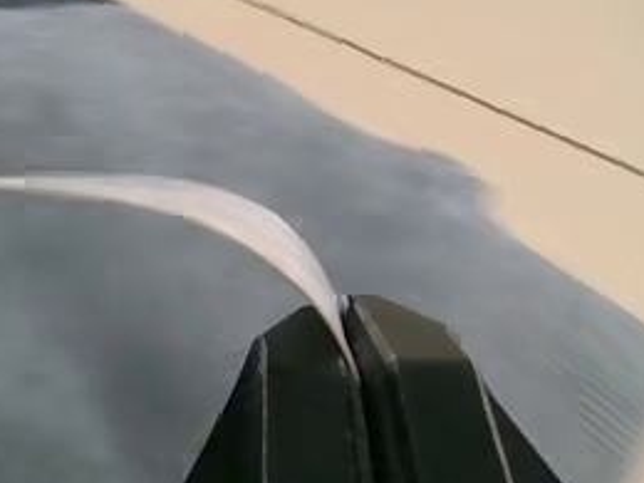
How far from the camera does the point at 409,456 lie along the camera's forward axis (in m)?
0.07

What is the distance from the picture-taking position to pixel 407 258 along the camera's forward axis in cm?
16.4

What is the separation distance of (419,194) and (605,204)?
9.1cm

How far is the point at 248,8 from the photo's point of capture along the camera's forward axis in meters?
0.27

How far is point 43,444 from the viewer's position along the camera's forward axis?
131mm

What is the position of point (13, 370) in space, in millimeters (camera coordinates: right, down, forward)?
(-44, 18, 136)

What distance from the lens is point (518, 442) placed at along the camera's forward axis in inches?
2.90

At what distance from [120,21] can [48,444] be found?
3.79 inches

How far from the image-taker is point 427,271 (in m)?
0.16

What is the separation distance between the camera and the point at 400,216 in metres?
0.17

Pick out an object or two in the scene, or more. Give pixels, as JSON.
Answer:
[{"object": "white strip", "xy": [90, 194]}]

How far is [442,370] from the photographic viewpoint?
0.08 metres

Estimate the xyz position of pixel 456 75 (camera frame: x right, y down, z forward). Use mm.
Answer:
(37, -46, 275)

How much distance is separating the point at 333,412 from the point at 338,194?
100 mm
